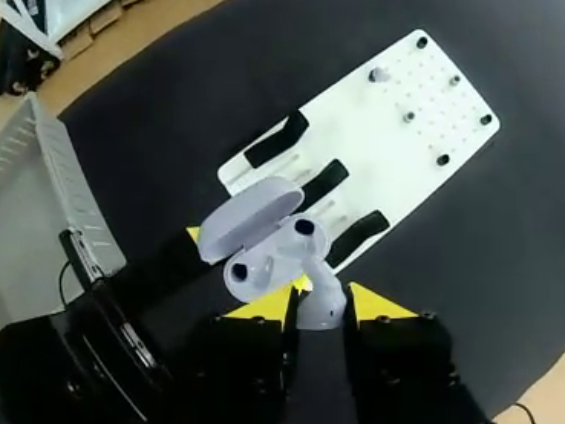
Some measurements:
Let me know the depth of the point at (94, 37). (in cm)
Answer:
Roughly 115.7 centimetres.
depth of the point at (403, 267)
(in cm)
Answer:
Roughly 32.2 centimetres from the viewpoint.
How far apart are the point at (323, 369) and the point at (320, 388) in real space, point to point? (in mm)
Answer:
~25 millimetres
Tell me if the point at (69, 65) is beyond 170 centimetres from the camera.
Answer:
Nope
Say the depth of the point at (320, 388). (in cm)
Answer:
32.4 centimetres.
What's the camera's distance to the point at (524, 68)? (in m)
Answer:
Its depth is about 0.316 metres.
